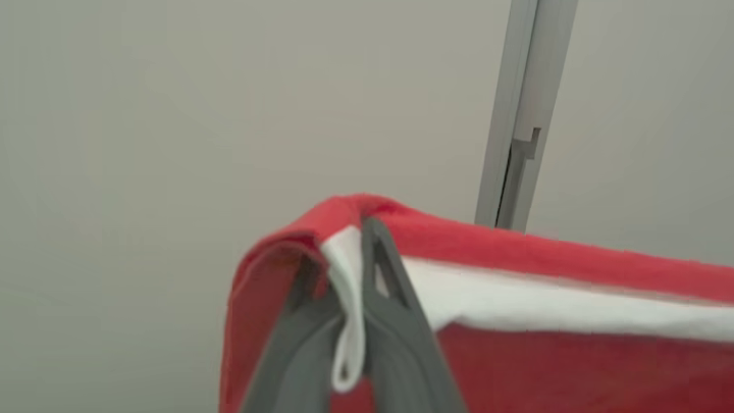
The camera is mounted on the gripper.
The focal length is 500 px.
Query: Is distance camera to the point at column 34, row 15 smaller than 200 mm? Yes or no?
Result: No.
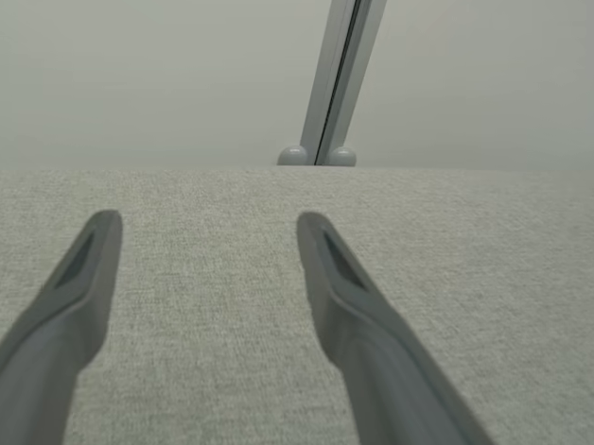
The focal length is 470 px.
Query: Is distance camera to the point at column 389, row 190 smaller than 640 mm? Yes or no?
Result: Yes.
